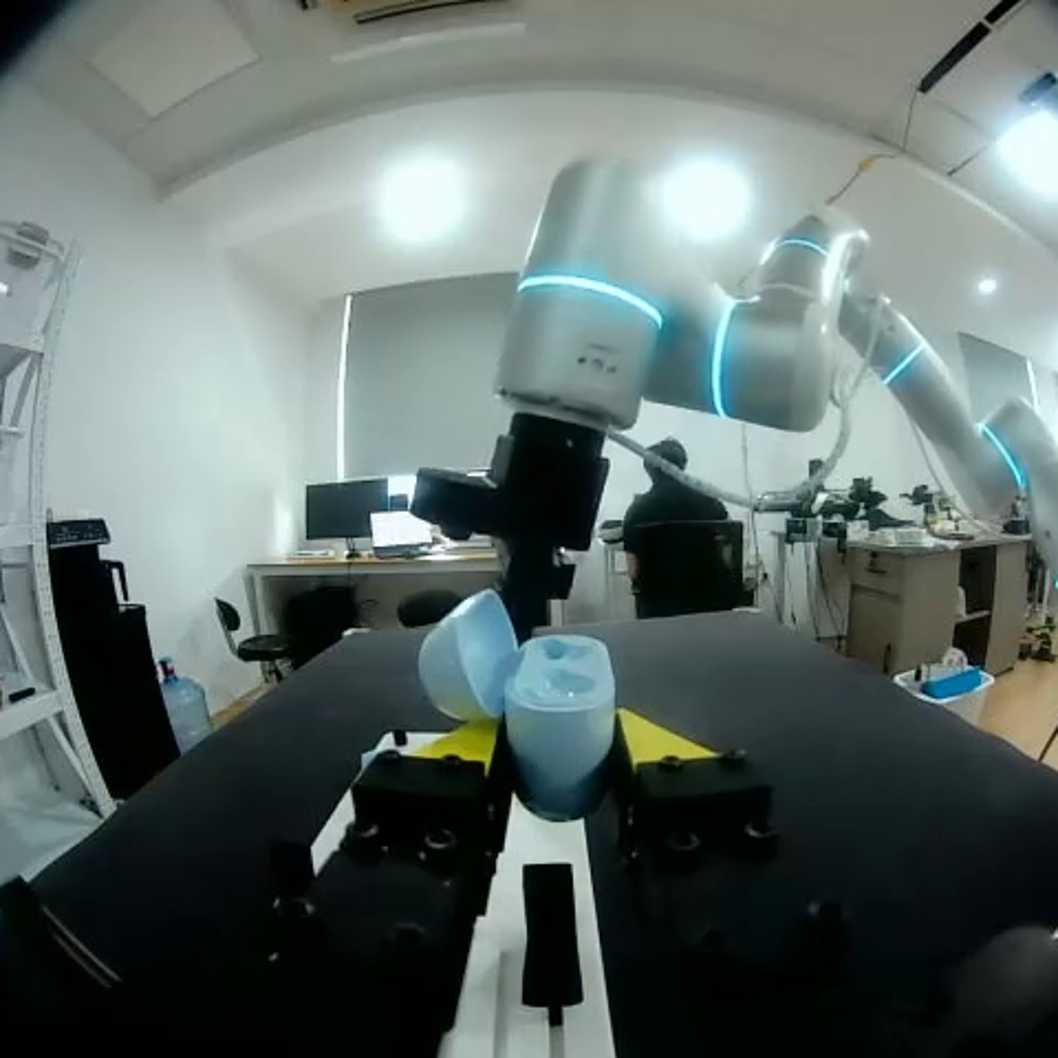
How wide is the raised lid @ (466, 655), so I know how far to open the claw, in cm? 2.5 cm.
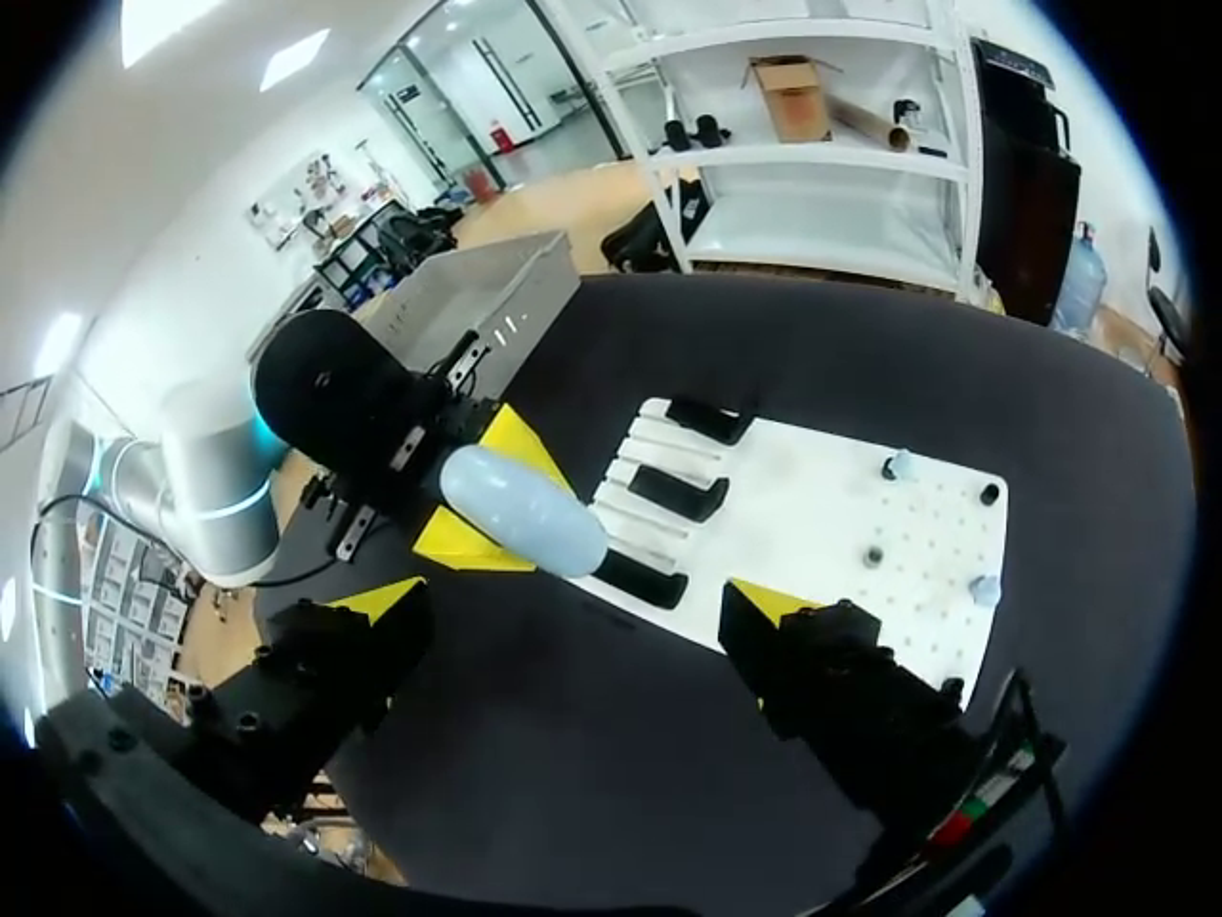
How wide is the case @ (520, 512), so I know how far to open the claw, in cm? 2.4 cm.
